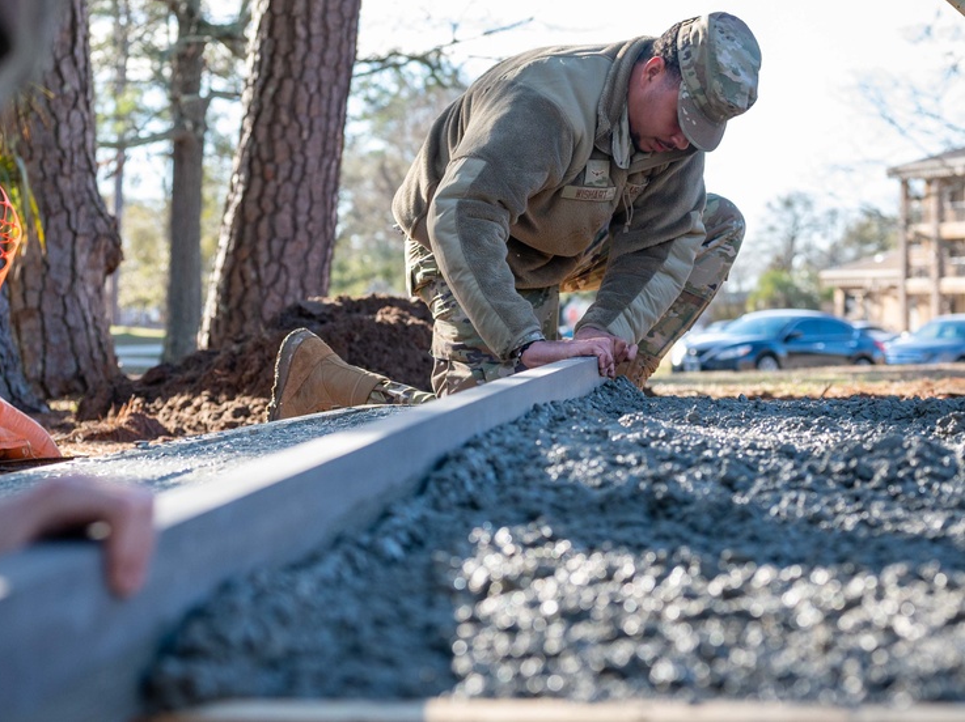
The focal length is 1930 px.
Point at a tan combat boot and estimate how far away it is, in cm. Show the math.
Pixel: (316, 378)
Edges: (274, 374), (384, 383)
Span in the image = √((384 − 274)² + (383 − 374)²) = 110 px
Physical span ≈ 22.6 cm
Depth = focal length × physical span ÷ span in the image = 1930 × 22.6 ÷ 110 = 396.5 cm
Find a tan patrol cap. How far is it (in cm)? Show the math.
Pixel: (715, 75)
Edges: (703, 151), (724, 12)
Span in the image = √((724 − 703)² + (151 − 12)²) = 141 px
Physical span ≈ 24.8 cm
Depth = focal length × physical span ÷ span in the image = 1930 × 24.8 ÷ 141 = 339.5 cm
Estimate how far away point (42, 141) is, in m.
5.109
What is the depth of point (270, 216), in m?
5.465
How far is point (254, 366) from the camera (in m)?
4.625
